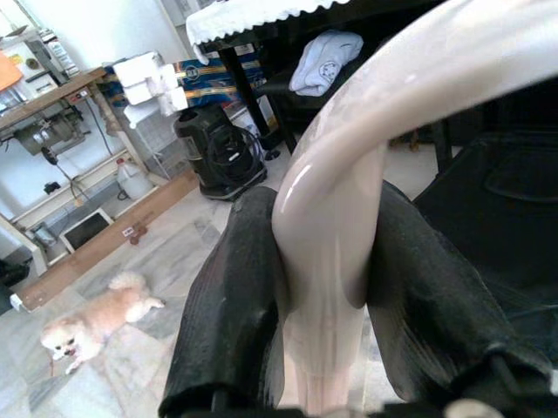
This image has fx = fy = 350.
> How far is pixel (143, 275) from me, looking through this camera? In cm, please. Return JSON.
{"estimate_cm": 136.3}
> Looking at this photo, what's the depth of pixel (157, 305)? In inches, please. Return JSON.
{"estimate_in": 47.3}
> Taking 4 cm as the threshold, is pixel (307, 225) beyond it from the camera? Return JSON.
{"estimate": true}
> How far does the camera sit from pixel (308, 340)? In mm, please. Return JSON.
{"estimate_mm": 95}
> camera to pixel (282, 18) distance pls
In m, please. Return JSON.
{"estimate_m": 1.102}
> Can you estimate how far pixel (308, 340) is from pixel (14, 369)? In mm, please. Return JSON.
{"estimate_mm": 1559}
